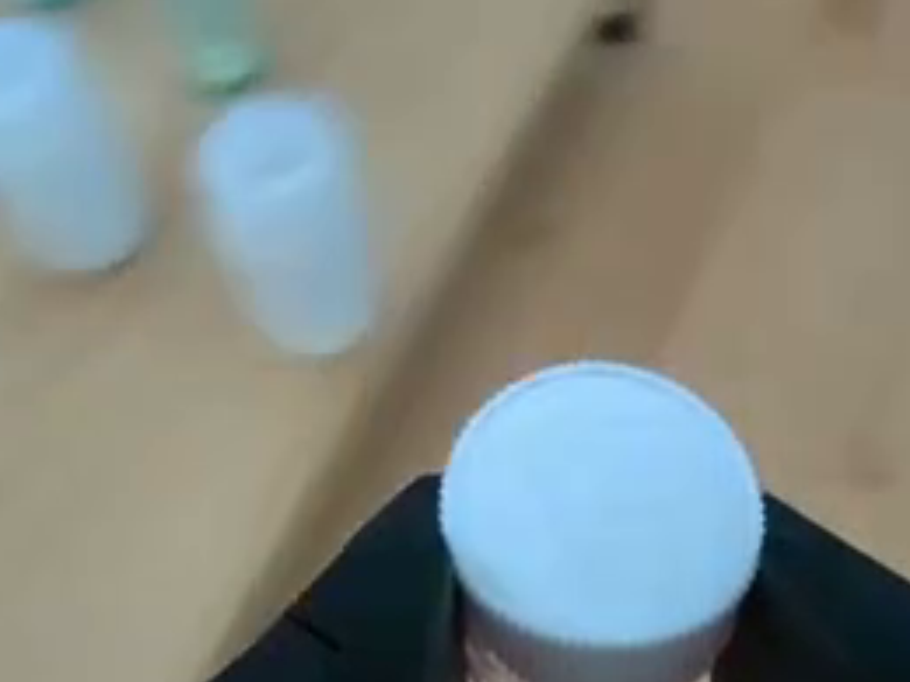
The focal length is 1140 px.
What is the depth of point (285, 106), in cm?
24.2
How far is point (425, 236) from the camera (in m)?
0.300
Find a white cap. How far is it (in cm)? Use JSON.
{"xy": [600, 484], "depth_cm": 9.4}
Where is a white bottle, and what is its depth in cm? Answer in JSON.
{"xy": [33, 124], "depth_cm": 26.2}
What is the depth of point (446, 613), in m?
0.077
